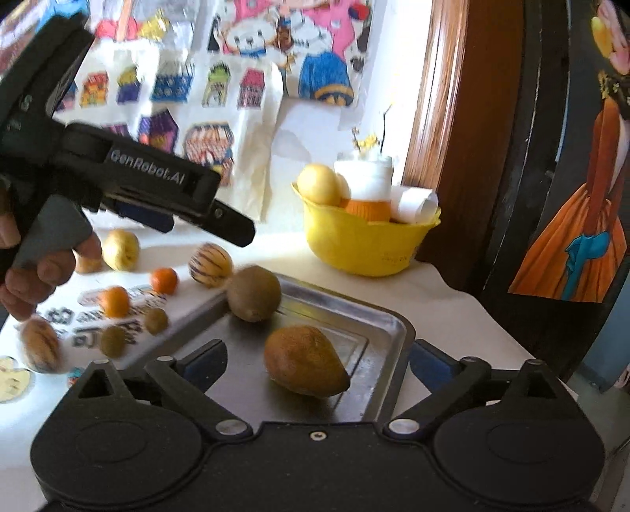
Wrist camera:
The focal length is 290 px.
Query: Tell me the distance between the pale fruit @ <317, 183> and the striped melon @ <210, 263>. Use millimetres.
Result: 158 millimetres
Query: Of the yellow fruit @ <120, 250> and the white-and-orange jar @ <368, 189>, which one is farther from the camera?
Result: The white-and-orange jar
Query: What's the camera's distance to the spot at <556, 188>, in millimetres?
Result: 498 millimetres
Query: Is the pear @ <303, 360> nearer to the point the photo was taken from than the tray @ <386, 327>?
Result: Yes
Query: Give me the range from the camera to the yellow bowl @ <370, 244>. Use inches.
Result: 13.9 inches
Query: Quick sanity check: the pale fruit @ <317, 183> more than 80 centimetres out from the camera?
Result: No
